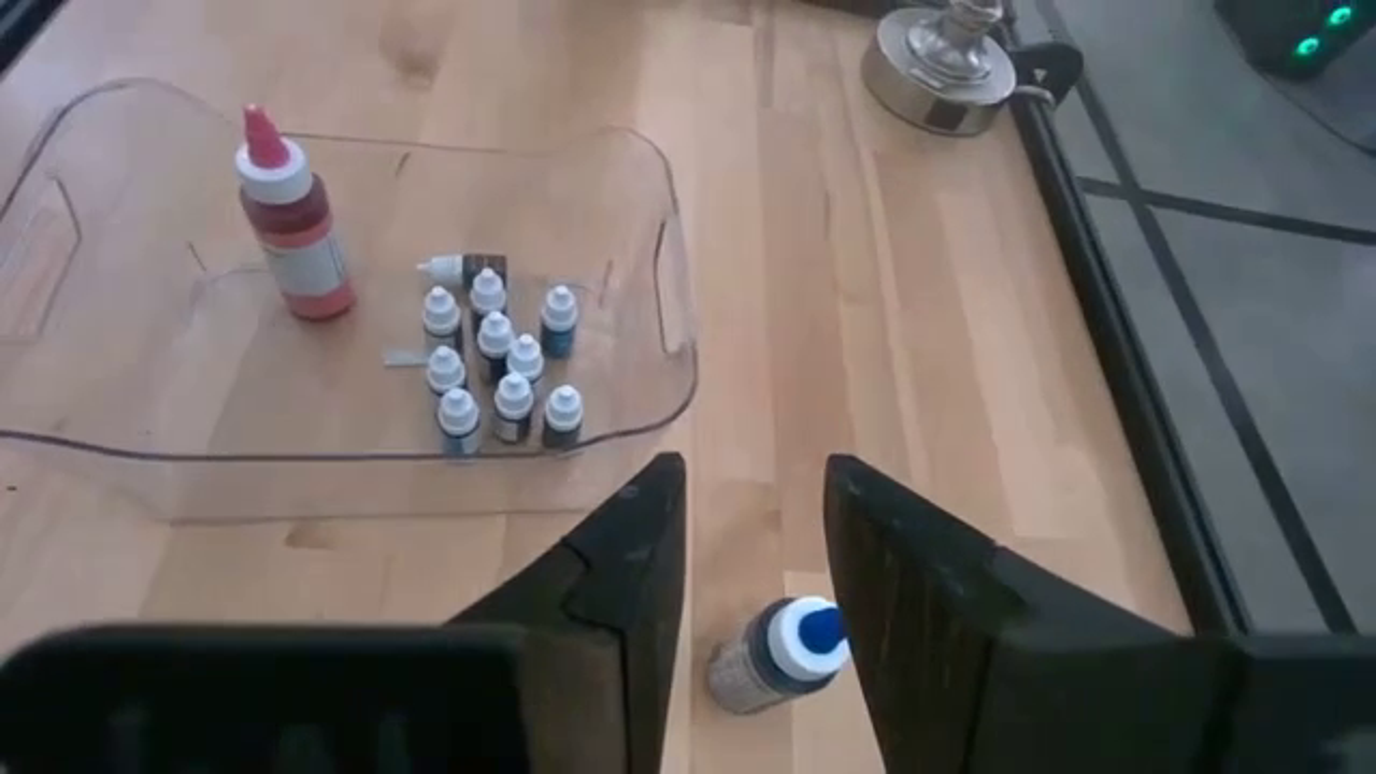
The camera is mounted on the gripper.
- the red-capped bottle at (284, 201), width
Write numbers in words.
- three centimetres
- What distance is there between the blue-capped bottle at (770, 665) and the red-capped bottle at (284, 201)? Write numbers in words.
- twenty-seven centimetres
